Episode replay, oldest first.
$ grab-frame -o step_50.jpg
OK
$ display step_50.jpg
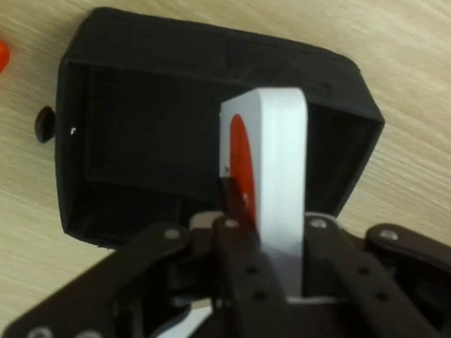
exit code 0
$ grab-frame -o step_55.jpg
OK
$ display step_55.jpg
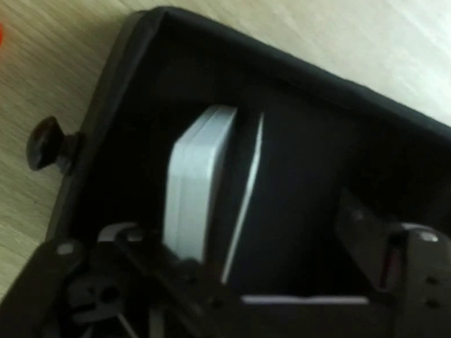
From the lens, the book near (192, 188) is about 12.0 cm away.
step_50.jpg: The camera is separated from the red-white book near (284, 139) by 12.0 cm.
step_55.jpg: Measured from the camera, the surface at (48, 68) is 19.0 cm away.
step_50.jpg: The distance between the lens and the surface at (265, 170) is 12.0 cm.
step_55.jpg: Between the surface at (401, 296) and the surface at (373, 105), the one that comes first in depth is the surface at (401, 296).
